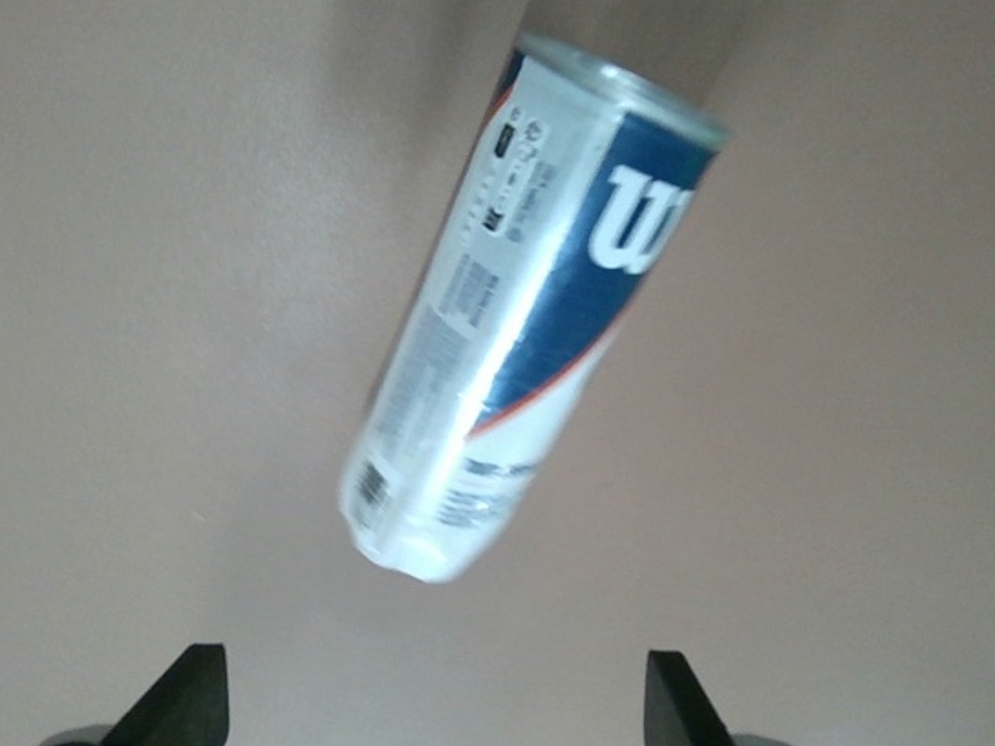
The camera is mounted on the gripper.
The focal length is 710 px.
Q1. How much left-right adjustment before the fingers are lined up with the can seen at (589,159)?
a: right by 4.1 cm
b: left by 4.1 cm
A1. a

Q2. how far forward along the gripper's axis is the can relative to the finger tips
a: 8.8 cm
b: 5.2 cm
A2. b

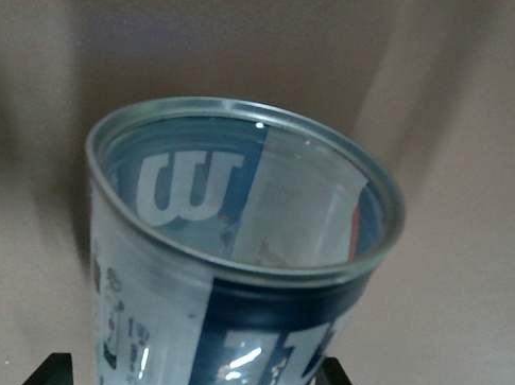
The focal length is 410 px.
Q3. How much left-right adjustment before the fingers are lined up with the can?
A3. right by 1.9 cm

